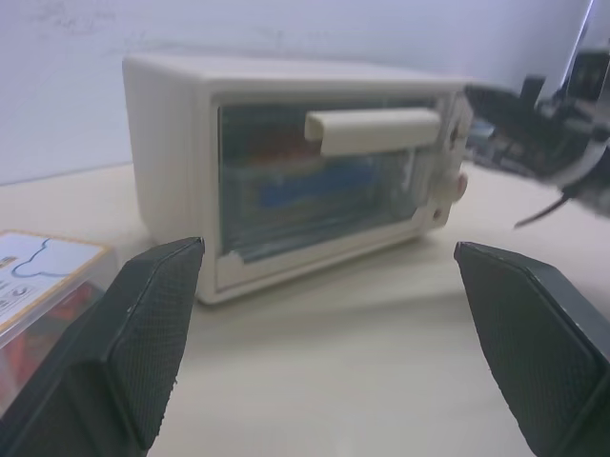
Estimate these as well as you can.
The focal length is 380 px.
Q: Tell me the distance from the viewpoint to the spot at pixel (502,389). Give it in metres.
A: 0.080
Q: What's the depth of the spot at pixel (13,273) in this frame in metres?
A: 0.243
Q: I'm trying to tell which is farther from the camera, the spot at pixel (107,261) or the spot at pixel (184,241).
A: spot at pixel (107,261)
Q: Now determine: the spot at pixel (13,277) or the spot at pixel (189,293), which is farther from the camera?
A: spot at pixel (13,277)
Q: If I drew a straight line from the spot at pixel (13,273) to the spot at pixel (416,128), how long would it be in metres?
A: 0.325
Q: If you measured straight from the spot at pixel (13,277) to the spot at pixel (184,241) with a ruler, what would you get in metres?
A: 0.216
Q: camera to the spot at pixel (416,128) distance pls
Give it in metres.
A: 0.332
